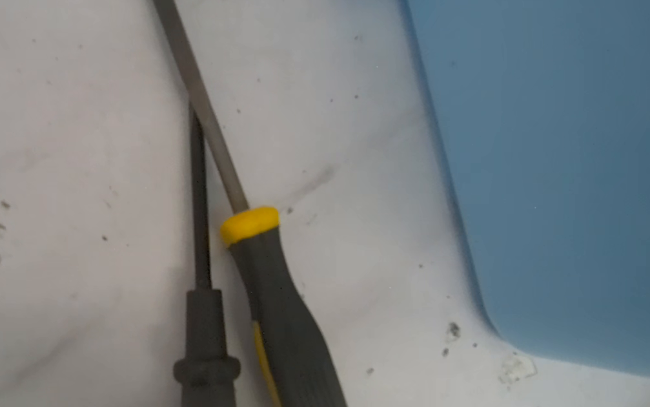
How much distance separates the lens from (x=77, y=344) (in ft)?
0.274

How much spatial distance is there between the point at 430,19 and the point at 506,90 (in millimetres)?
30

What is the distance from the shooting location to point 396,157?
0.133 meters

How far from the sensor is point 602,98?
0.100 metres

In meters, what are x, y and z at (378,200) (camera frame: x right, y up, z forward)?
(0.013, 0.000, 0.128)

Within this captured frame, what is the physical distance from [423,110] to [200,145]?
0.068 metres

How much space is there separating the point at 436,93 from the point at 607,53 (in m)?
0.043

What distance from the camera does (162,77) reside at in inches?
4.09

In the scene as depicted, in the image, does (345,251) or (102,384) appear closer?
(102,384)

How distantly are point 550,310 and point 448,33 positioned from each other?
0.223ft

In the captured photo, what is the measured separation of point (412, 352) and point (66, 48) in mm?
114

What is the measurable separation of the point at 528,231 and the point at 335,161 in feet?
0.156

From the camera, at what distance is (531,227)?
0.118 m

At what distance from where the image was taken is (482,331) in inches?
5.43

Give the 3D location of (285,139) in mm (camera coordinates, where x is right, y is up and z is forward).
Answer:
(-11, 15, 118)

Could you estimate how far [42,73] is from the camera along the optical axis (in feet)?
0.295

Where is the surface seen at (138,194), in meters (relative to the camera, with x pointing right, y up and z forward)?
(-0.044, 0.002, 0.096)

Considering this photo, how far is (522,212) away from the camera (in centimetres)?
11.9

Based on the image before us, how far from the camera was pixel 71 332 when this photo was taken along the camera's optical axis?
84mm

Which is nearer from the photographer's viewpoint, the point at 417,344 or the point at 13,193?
the point at 13,193

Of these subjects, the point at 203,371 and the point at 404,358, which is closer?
the point at 203,371
